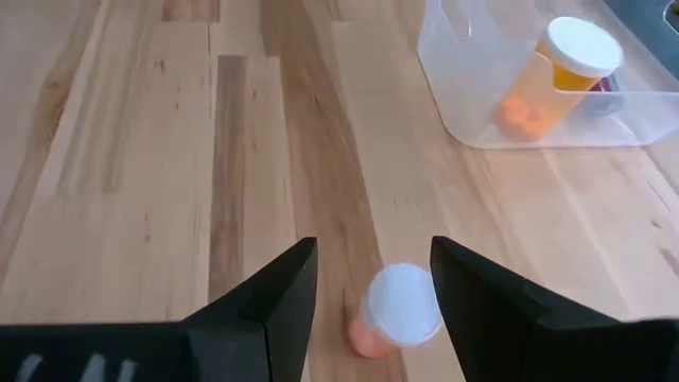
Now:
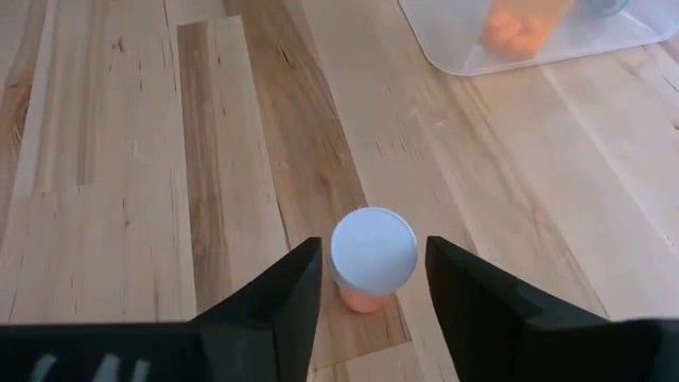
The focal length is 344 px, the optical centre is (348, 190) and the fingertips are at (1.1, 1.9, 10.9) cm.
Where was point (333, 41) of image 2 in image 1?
[362, 96]
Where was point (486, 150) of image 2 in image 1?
[490, 217]
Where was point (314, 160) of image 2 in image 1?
[334, 205]
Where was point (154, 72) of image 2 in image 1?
[191, 95]
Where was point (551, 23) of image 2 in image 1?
[555, 114]
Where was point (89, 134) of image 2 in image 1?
[121, 144]
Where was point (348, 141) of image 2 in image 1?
[367, 192]
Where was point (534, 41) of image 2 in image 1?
[539, 128]
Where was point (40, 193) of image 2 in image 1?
[64, 195]
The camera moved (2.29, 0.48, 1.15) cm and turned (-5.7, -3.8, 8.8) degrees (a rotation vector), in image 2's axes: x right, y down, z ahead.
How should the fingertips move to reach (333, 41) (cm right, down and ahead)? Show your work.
Same point in image 1: (362, 96)
Lens distortion: small
With the camera's turn undone = (362, 96) rotated by (5.7, 3.8, -8.8) degrees = (368, 55)
Shift in x = 368 - 333 = 35 px
Pixels from centre = 368 - 348 = 20 px
Depth = (focal length * move right - pixels from centre * move ahead) / shift = (344 * 2.29 - 20 * 1.15) / 35 = (787.76 - 23) / 35 = 764.76 / 35 = 21.9 cm
Right of the camera = (x - centre x) * depth / focal length = (333 - 348) * 21.9 / 344 = -1.0 cm
Down from the camera = (y - centre y) * depth / focal length = (41 - 190) * 21.9 / 344 = -9.5 cm
Offset = (right, down, depth) - fingertips = (-1.0, -9.5, 21.9) - (1.1, 1.9, 10.9) = (-2.1, -11.4, 11.0) cm
Between the fingers? no
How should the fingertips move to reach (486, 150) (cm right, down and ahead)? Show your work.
Same point in image 1: (490, 217)
Lens distortion: small
With the camera's turn undone = (490, 217) rotated by (5.7, 3.8, -8.8) degrees = (517, 159)
Shift in x = 517 - 486 = 31 px
Pixels from centre = 517 - 348 = 169 px
Depth = (focal length * move right - pixels from centre * move ahead) / shift = (344 * 2.29 - 169 * 1.15) / 31 = (787.76 - 194.35) / 31 = 593.41 / 31 = 19.1 cm
Right of the camera = (x - centre x) * depth / focal length = (486 - 348) * 19.1 / 344 = 7.7 cm
Down from the camera = (y - centre y) * depth / focal length = (150 - 190) * 19.1 / 344 = -2.2 cm
Offset = (right, down, depth) - fingertips = (7.7, -2.2, 19.1) - (1.1, 1.9, 10.9) = (6.6, -4.1, 8.2) cm
Between the fingers? no
